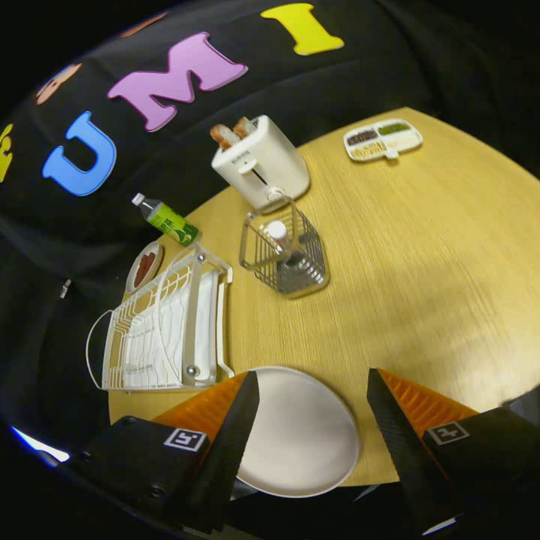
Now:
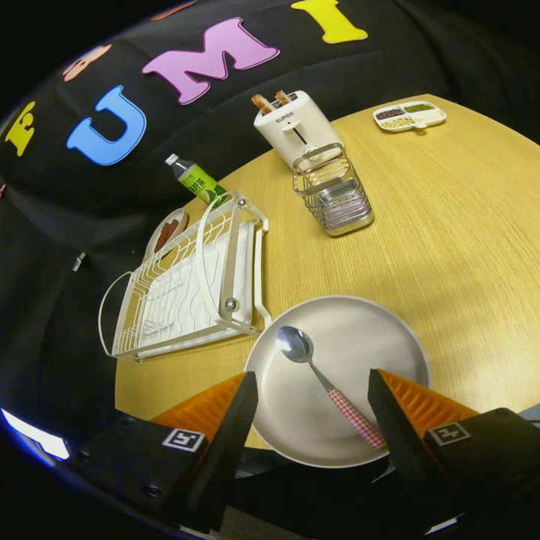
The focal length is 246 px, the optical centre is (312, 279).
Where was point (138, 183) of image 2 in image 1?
[116, 212]
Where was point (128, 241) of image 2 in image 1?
[112, 267]
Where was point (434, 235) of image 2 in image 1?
[389, 303]
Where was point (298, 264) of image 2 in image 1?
[257, 323]
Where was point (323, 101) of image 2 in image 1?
[294, 122]
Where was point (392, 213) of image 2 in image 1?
[349, 273]
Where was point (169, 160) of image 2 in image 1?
[136, 200]
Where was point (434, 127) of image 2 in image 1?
[408, 154]
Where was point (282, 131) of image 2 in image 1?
[239, 174]
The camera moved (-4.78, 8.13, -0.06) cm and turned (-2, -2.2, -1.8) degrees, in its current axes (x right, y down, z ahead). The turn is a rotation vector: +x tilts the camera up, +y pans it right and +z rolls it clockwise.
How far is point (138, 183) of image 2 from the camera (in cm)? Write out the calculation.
Match in image 1: (116, 212)
Lens distortion: too large to triangulate
Depth by eye ≈ 68.1 cm
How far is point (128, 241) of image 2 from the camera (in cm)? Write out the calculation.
Match in image 1: (112, 267)
Lens distortion: too large to triangulate
Depth by eye ≈ 91.3 cm
